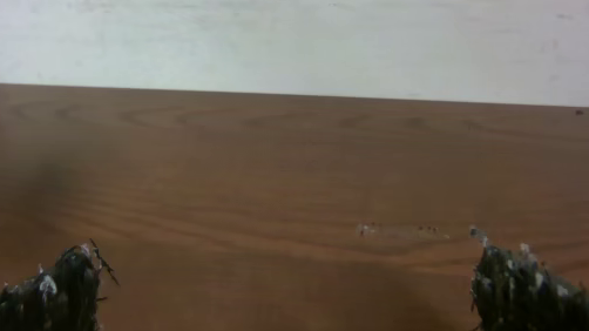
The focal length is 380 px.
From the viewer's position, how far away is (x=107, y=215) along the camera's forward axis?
0.371 m

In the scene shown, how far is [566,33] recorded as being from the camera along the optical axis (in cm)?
51.9

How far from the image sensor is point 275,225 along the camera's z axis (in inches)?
14.22

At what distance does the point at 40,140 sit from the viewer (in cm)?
49.8

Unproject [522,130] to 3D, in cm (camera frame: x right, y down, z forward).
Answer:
(30.3, -4.7, 51.7)

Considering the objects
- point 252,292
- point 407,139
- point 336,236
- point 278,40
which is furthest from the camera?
point 278,40

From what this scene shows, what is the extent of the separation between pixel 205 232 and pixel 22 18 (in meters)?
0.546

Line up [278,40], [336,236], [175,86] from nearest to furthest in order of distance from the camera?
1. [336,236]
2. [278,40]
3. [175,86]

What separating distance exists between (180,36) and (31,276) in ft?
1.339

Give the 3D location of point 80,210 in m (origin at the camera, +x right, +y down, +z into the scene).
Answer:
(-0.217, 0.046, 0.377)

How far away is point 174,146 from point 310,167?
0.588 ft

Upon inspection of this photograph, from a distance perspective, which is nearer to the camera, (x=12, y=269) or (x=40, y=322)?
(x=40, y=322)

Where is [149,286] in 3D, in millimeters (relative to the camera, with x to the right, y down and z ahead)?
(-115, 96, 301)

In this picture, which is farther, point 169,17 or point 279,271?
point 169,17

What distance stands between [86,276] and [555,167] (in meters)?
0.495

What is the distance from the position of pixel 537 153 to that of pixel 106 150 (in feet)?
1.750

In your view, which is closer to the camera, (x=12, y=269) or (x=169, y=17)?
(x=12, y=269)

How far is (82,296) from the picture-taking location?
91 mm

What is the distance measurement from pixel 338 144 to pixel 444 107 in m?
0.202

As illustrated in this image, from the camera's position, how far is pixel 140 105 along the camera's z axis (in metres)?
0.592

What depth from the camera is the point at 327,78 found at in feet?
1.940

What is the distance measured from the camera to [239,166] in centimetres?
44.7

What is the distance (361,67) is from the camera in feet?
1.892
